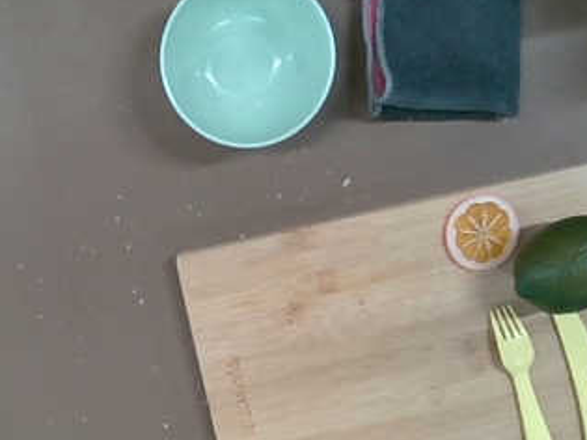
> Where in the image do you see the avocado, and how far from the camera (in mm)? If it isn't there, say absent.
<573, 263>, 532mm
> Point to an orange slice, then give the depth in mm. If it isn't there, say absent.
<479, 233>, 577mm
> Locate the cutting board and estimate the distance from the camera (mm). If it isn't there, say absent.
<399, 343>, 582mm
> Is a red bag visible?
no
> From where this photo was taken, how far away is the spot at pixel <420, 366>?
588mm
